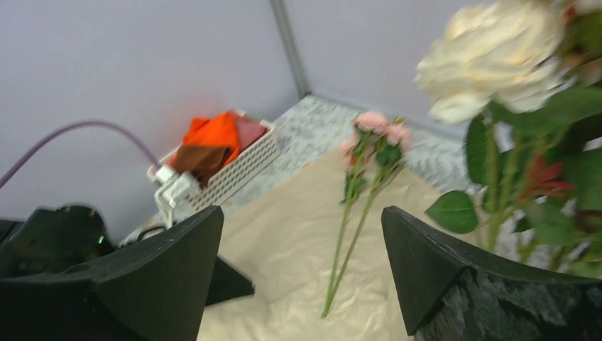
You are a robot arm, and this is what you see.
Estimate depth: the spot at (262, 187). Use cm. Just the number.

74.5

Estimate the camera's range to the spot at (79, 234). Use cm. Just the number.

27.9

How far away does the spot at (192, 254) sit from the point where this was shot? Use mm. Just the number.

108

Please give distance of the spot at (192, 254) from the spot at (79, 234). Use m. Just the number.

0.241

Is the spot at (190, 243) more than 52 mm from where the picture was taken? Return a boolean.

True

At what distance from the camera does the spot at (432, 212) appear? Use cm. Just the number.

22.2

